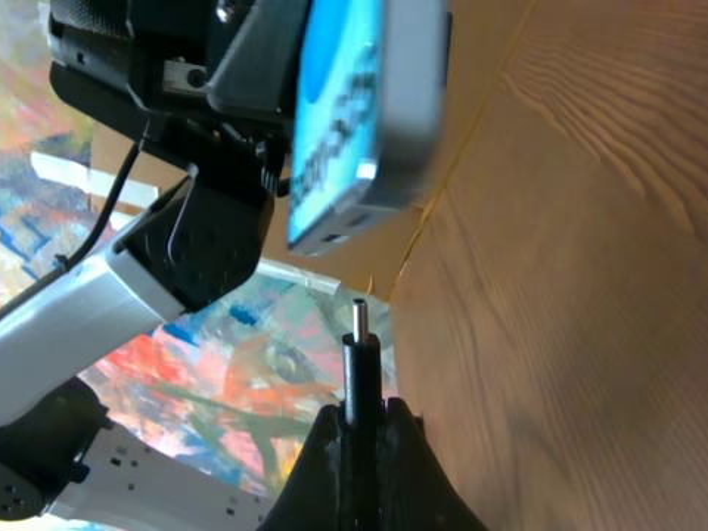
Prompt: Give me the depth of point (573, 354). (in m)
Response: About 0.388 m from the camera.

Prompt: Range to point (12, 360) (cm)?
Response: Its depth is about 29.0 cm.

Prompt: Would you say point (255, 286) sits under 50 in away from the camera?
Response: Yes

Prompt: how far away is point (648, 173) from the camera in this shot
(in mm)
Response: I'd say 366 mm.

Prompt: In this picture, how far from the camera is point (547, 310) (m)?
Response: The camera is 0.440 m from point (547, 310).

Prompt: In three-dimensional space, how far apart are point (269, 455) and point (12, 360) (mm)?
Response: About 1102 mm apart.

